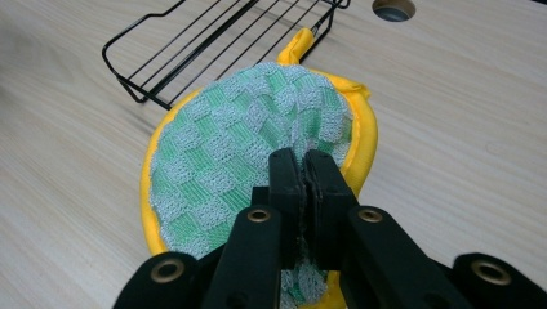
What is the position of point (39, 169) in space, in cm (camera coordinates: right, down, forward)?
(-21.7, 1.4, 25.8)

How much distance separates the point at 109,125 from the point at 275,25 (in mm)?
211

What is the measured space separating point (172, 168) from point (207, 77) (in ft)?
0.643

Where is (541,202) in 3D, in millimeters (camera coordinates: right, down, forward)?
(211, 38, 219)

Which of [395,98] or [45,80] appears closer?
[395,98]

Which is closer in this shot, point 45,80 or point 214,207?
point 214,207

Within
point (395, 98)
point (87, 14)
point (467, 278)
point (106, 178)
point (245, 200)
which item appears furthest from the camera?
point (87, 14)

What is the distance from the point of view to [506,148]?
9.49 inches

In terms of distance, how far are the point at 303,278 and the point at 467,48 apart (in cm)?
32.3

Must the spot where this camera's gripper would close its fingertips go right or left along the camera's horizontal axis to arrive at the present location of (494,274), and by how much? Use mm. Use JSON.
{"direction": "right", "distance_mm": 35}

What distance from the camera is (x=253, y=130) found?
4.77 inches

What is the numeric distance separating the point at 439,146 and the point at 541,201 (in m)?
0.083

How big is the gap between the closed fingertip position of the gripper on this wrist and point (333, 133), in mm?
29

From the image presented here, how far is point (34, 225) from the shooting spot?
235mm

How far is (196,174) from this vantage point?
0.383 ft

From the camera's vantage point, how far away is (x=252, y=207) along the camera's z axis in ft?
0.249

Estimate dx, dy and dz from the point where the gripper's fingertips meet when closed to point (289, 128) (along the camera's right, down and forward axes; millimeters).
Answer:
(-2, -18, 11)

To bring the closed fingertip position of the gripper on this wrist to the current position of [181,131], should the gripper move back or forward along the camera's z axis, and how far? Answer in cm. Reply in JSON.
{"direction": "forward", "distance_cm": 1.9}

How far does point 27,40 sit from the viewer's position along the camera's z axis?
0.339m

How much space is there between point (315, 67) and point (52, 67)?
0.972 ft

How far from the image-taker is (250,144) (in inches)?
4.65

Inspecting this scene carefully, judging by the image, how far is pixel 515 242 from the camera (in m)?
0.207

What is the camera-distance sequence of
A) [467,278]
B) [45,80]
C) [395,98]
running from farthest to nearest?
1. [45,80]
2. [395,98]
3. [467,278]

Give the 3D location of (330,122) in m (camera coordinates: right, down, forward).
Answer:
(0.026, -0.014, 0.127)

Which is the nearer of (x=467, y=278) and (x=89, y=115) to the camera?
(x=467, y=278)

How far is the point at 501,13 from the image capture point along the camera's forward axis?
31.5 cm

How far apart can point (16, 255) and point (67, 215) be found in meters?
0.045
